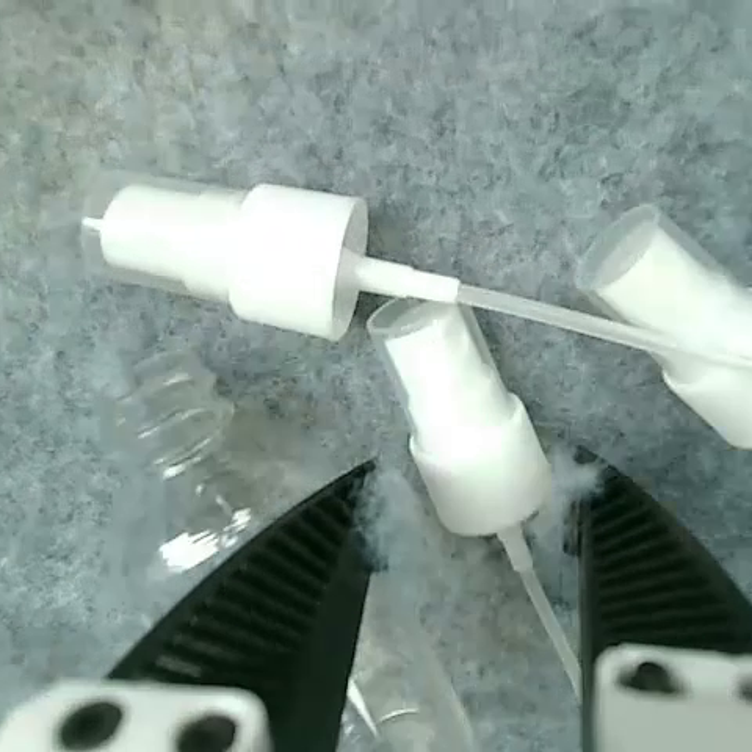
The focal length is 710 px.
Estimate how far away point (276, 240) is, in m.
0.108
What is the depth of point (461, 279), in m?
0.129
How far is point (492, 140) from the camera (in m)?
0.120
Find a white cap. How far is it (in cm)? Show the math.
Pixel: (477, 450)
Edges: (412, 431), (506, 390)
Size in the image = sqrt((506 - 412)^2 + (431 - 390)^2) = 103 px
Actual size ≈ 1.9 cm
Depth = focal length * actual size / size in the image = 710 * 1.9 / 103 = 13.1 cm
